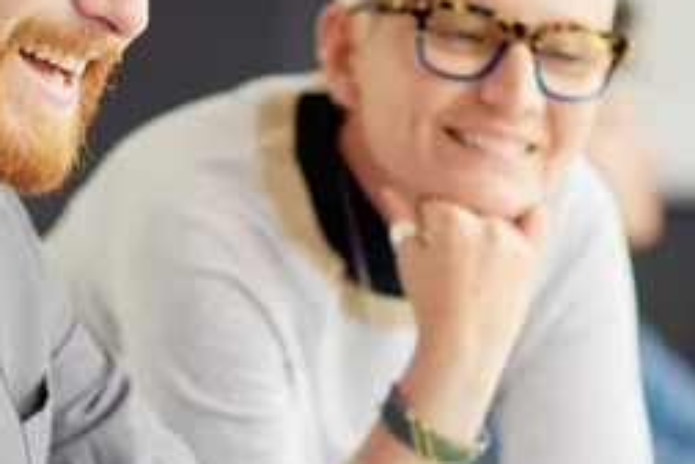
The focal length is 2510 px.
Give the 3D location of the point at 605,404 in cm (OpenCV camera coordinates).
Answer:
(24, 16, 233)

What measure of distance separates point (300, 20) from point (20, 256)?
19.0ft

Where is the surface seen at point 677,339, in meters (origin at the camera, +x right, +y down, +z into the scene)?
(1.08, 0.35, 8.26)

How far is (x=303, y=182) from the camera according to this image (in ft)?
7.65

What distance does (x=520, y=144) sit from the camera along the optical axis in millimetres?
2248

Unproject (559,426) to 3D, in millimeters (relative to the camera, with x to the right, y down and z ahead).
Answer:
(195, 180, 2318)

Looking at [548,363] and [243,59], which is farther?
[243,59]

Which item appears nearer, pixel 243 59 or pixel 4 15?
pixel 4 15

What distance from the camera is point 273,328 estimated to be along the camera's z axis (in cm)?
227

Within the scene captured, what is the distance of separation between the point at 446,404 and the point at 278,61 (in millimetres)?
5564

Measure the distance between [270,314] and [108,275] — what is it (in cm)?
19

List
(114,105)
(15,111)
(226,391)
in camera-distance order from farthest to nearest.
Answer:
(114,105), (226,391), (15,111)

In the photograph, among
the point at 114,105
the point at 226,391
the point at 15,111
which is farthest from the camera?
the point at 114,105

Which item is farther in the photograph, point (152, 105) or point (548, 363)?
point (152, 105)

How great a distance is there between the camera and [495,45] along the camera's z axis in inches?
87.6

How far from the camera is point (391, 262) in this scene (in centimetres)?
232

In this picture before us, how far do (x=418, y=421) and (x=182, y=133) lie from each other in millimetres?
458

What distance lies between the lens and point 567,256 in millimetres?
2378

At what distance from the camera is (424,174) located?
228cm

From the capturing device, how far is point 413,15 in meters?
2.25

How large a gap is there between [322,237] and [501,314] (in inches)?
8.9

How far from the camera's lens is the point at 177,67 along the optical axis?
749cm

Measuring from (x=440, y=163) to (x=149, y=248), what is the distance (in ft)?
0.90
